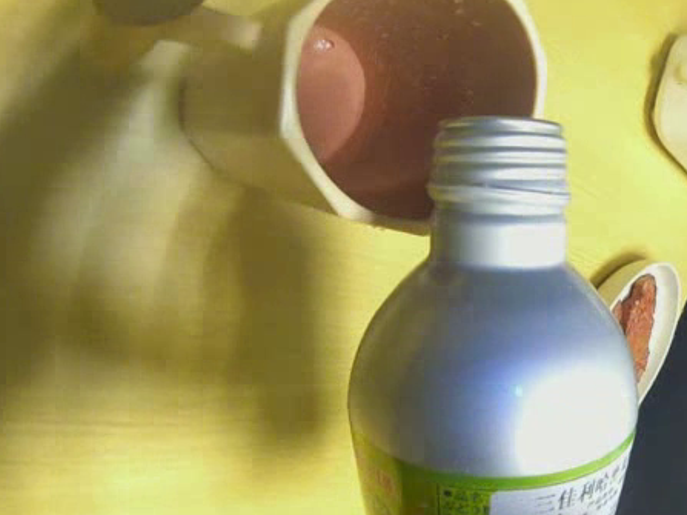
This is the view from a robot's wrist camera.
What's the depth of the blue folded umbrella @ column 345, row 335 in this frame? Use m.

No blue folded umbrella in this image

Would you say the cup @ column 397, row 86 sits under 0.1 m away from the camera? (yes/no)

No

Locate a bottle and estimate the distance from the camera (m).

column 492, row 409, 0.074 m

